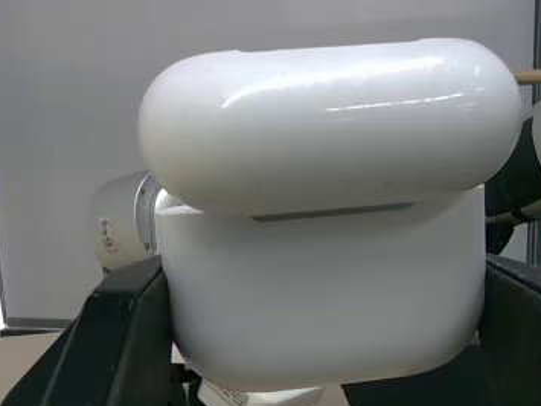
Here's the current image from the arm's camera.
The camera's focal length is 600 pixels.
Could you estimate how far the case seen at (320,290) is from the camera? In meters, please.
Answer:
About 0.089 meters.
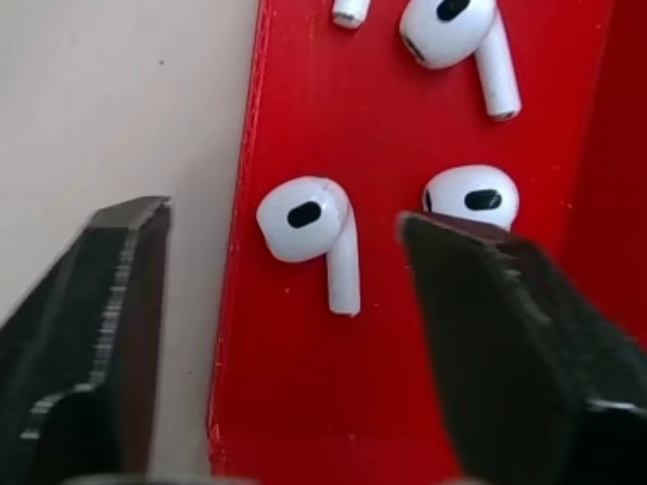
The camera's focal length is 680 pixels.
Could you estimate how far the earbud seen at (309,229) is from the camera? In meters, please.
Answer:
About 0.124 meters.
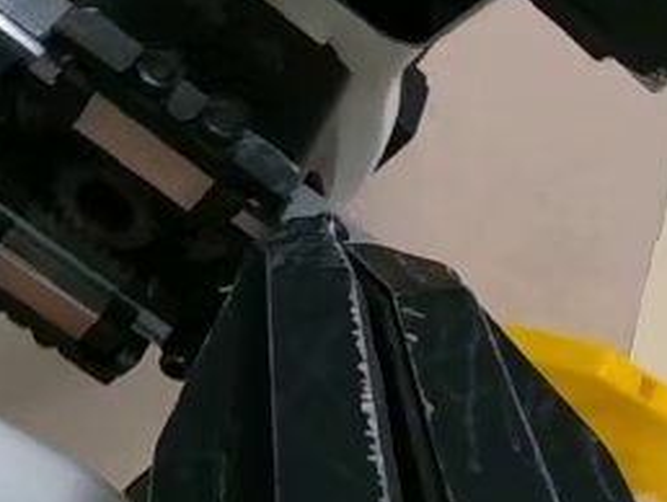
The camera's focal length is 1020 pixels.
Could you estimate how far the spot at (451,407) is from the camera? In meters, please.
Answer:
About 0.069 meters.
